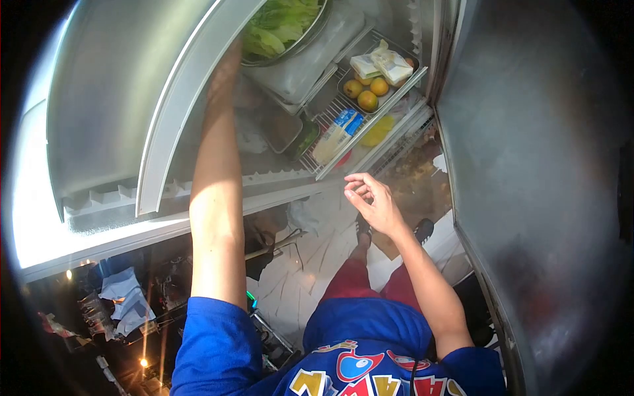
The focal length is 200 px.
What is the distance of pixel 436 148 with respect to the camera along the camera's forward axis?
108.1 centimetres

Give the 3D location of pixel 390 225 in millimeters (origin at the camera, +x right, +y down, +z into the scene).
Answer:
(117, 57, 350)

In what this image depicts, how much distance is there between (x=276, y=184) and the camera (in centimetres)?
50.5

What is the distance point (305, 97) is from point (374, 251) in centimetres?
109.6

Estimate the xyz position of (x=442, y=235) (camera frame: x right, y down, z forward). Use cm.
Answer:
(74.2, 26.6, 111.6)

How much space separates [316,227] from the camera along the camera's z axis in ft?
4.772

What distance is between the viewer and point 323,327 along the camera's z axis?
0.436 meters

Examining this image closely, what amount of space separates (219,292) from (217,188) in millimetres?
133

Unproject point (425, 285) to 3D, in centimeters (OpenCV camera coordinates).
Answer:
(18.6, 17.1, 31.5)

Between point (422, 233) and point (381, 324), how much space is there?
85.9cm

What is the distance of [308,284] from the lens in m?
1.565

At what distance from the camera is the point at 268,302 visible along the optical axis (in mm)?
1807

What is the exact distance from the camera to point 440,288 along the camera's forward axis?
29.8 cm

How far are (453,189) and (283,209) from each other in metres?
1.158

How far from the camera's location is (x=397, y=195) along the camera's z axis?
47.47 inches

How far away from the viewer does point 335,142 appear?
0.564 metres

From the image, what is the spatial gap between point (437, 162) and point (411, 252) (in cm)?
96.8
